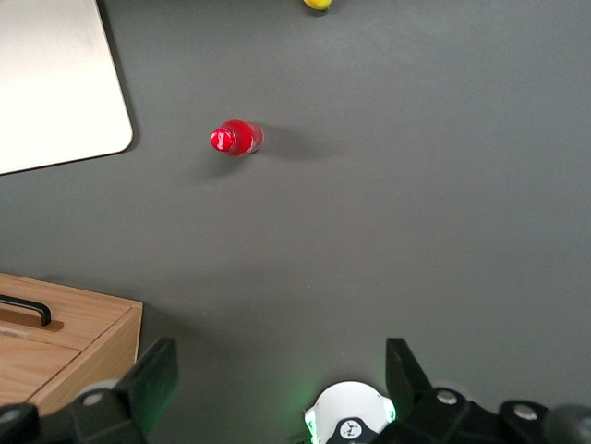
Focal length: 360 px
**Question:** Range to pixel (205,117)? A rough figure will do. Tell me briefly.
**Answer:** It's 600 millimetres away.

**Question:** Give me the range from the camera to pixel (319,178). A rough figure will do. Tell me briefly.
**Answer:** Depth: 623 millimetres.

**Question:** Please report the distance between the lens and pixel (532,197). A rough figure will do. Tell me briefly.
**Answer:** Approximately 620 millimetres.

